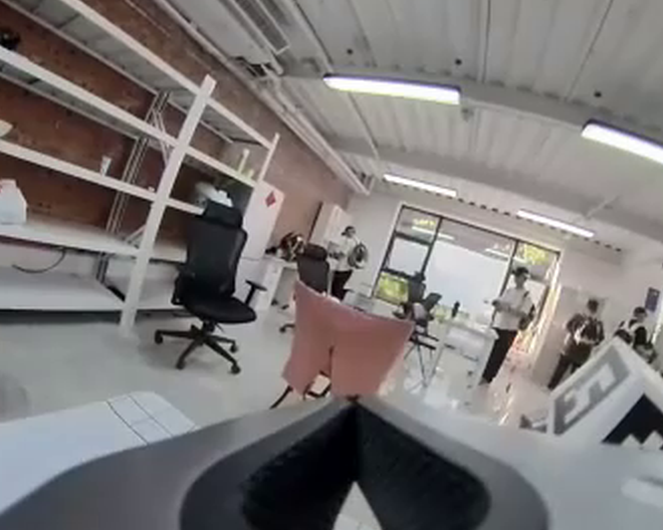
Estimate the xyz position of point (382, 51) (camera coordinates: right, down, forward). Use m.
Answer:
(0.428, -1.846, 2.242)

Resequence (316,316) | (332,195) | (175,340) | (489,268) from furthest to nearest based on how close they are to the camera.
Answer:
(332,195) → (489,268) → (175,340) → (316,316)

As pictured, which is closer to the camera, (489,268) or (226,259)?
(226,259)

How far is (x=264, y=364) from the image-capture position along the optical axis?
2.348 meters

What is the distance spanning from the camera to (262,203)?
307.4 centimetres

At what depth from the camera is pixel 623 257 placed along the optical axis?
3955 millimetres

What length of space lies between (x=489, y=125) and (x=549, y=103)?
82.1 cm

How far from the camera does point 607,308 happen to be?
4.008 meters

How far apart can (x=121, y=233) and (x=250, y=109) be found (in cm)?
195.6

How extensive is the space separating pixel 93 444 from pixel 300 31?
118.74 inches

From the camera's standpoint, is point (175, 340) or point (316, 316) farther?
point (175, 340)

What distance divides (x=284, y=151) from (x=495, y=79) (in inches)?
109.52

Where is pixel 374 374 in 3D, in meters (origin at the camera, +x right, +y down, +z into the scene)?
(0.205, 0.530, 1.403)

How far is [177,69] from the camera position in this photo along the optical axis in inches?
87.88

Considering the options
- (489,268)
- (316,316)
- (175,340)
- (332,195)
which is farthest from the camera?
(332,195)

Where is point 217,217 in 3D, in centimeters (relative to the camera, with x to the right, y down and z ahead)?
(-89.1, -36.7, 228.0)

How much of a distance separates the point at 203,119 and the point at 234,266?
4.808ft

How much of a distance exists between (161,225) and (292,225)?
2385 mm

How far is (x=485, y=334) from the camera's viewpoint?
3015 mm

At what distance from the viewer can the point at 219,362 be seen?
2.091 metres

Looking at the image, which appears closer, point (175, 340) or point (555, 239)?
point (175, 340)

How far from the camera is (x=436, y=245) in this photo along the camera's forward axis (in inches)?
180.23

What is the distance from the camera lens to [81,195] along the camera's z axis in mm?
1902
